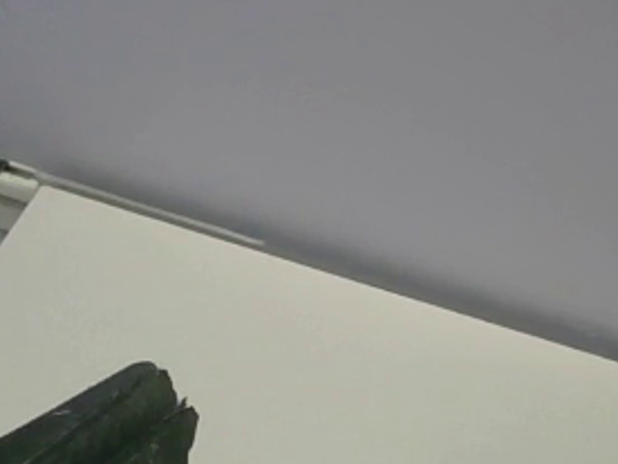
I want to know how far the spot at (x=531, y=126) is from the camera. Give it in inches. 22.7 in.
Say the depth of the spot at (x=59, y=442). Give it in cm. 11.2 cm, roughly.
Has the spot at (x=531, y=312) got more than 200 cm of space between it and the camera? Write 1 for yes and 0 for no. 0
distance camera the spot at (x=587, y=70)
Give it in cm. 54.3 cm from the camera.
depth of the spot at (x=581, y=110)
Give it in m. The depth is 0.562 m.
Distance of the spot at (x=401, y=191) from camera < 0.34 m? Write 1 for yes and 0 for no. 0
